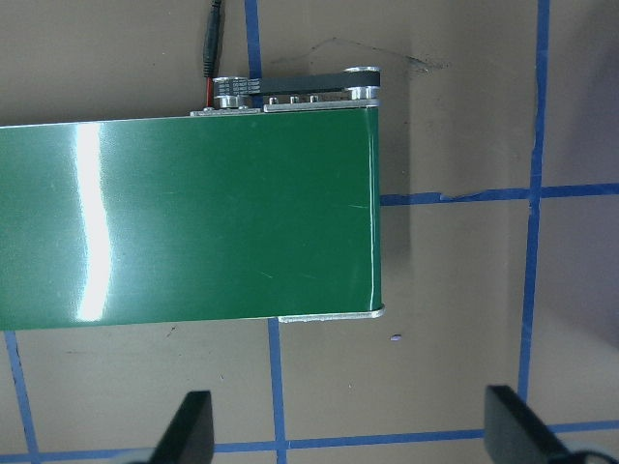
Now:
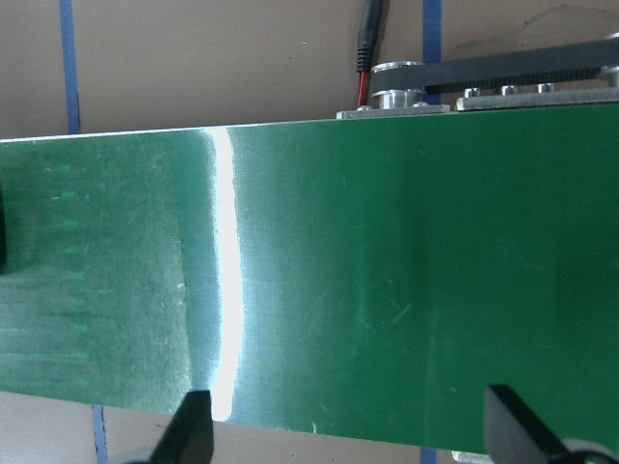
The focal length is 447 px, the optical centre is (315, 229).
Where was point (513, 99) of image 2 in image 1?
[295, 105]
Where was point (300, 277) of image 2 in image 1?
[174, 222]
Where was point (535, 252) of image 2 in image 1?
[314, 195]
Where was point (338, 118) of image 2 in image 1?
[191, 115]
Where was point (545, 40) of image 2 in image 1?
[326, 59]
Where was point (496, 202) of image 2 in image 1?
[291, 167]
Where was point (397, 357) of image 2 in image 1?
[241, 266]
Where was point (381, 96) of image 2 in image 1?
[220, 98]
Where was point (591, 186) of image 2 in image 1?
[340, 156]
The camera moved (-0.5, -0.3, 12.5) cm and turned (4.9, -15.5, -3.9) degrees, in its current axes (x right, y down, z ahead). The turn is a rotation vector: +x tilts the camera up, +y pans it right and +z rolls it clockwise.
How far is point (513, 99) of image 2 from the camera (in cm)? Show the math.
In image 1: (295, 105)
Lens distortion: small
Corrected for the turn = (295, 105) rotated by (-4.9, 15.5, 3.9) degrees = (424, 146)
Parallax in x = 424 - 513 = -89 px
Pixels from centre = 424 - 315 = 109 px
Depth = (focal length * move right - pixels from centre * move ahead) / parallax = (447 * (-0.5) - 109 * 12.5) / (-89) = (-223.5 - 1362.5) / (-89) = -1586 / (-89) = 17.8 cm
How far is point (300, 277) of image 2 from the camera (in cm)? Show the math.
In image 1: (174, 222)
Lens distortion: small
Corrected for the turn = (174, 222) rotated by (-4.9, 15.5, 3.9) degrees = (299, 255)
Parallax in y = 255 - 277 = -22 px
Pixels from centre = 255 - 229 = 26 px
Depth = (focal length * move down - pixels from centre * move ahead) / parallax = (447 * (-0.3) - 26 * 12.5) / (-22) = (-134.1 - 325) / (-22) = -459.1 / (-22) = 20.9 cm
